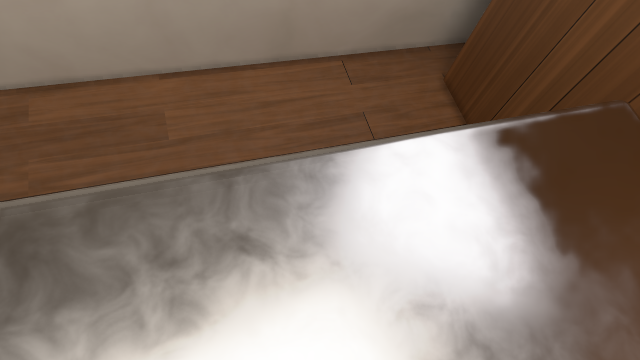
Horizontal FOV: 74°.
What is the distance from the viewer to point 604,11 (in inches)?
44.61

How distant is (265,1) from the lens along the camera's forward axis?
148.9cm

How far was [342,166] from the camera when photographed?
57.9 centimetres

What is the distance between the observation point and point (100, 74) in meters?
1.561

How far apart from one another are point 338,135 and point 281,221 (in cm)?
114.6

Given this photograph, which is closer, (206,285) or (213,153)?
(206,285)

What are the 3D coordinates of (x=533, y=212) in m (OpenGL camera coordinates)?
(0.301, -0.046, -0.595)

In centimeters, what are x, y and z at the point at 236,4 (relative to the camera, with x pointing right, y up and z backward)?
(-29.0, 60.9, -146.5)

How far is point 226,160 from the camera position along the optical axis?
59.40 inches

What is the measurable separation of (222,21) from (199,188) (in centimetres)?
115.7

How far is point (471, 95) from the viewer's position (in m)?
1.712

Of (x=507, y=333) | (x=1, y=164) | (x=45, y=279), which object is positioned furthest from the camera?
(x=1, y=164)

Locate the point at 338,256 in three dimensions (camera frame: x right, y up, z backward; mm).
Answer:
(23, -94, -516)

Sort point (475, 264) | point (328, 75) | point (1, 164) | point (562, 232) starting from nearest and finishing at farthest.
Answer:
point (475, 264)
point (562, 232)
point (1, 164)
point (328, 75)

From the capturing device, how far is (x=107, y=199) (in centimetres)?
50.2

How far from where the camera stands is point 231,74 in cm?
169.9

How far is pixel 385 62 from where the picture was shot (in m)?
1.876

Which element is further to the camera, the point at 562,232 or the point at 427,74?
the point at 427,74

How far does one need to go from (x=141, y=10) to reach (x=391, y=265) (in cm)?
127.3

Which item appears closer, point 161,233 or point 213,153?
point 161,233

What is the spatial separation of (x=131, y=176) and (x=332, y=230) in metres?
1.103

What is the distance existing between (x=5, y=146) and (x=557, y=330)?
1623 mm

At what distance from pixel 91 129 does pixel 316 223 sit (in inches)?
49.53
